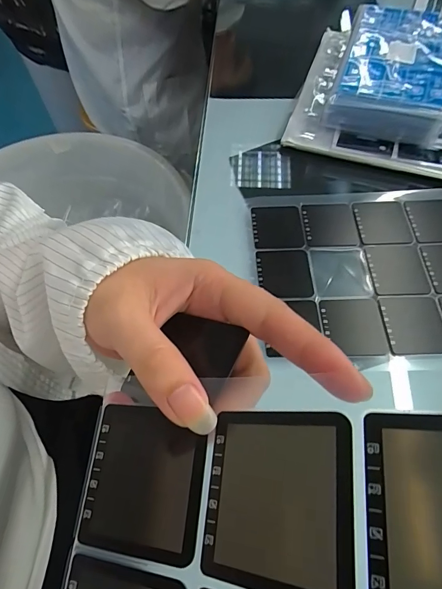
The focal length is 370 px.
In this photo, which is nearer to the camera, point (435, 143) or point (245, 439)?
point (245, 439)

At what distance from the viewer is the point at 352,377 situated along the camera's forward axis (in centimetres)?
12.7

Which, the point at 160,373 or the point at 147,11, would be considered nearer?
the point at 160,373

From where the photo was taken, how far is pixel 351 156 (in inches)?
17.70

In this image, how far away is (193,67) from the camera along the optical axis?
3.150 feet

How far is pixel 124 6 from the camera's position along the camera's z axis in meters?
0.744

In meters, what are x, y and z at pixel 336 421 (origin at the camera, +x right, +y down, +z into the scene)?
(0.036, 0.042, 0.119)

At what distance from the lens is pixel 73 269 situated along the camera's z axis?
0.551 ft

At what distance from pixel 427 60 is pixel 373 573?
522mm

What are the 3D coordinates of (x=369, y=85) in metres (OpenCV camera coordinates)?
(0.155, -0.217, 0.448)

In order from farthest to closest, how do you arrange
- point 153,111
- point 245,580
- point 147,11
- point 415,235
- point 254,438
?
1. point 153,111
2. point 147,11
3. point 415,235
4. point 254,438
5. point 245,580

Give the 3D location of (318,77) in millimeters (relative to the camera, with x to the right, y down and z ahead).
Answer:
(117, -265, 520)

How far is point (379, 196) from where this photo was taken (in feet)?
1.391

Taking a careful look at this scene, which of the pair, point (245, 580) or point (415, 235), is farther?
point (415, 235)

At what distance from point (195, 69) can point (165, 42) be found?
208mm

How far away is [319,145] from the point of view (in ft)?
1.483

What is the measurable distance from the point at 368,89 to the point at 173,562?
470 mm

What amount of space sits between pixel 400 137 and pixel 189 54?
673 mm

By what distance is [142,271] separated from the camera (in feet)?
0.570

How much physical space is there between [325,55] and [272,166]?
0.600 ft

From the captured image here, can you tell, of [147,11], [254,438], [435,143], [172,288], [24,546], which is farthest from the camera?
[147,11]

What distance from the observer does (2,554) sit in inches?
10.14

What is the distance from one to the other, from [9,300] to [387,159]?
40.7cm
